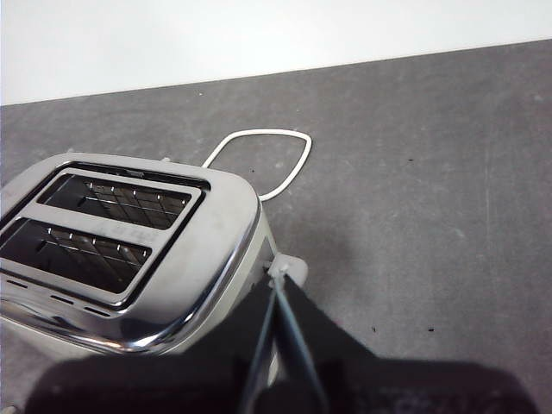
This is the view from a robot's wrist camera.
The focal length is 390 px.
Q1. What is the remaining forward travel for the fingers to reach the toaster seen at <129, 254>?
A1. 0.140 m.

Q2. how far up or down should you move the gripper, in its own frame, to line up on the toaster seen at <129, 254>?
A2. 0.065 m down.

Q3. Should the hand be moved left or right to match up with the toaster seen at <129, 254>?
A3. Left.

